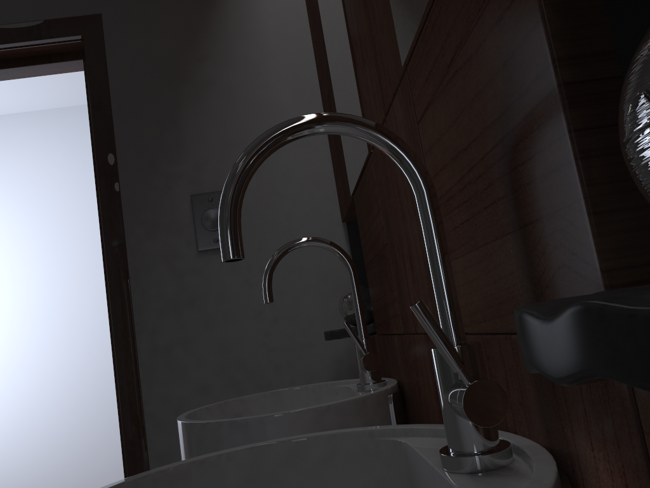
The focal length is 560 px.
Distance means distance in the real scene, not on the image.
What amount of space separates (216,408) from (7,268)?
96.6 inches

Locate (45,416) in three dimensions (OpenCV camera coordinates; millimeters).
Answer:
(-1478, 911, 2976)

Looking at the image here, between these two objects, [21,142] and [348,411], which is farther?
[21,142]

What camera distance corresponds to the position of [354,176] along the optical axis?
1194 mm

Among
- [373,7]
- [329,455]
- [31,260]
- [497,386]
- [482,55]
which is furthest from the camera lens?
[31,260]

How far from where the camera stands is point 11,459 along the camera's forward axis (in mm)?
2934

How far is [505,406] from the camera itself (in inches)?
16.2

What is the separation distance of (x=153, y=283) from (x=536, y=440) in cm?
128

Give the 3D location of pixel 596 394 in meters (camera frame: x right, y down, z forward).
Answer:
(0.17, 0.09, 0.35)

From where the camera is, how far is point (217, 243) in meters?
1.56

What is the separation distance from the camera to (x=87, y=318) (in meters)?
3.07

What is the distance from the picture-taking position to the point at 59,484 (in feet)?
9.60

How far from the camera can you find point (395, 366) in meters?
1.06

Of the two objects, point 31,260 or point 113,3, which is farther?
point 31,260

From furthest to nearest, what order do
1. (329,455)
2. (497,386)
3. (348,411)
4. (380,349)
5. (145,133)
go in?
(145,133)
(380,349)
(348,411)
(329,455)
(497,386)

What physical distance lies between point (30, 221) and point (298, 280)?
2.22 metres

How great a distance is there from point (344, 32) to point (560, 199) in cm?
79

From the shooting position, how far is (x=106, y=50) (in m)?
1.65

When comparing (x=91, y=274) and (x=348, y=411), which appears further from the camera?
(x=91, y=274)

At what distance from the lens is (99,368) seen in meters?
3.03

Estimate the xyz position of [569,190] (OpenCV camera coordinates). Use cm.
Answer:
(15, -3, 34)

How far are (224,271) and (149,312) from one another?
0.23m

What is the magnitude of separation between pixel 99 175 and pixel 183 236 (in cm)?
29
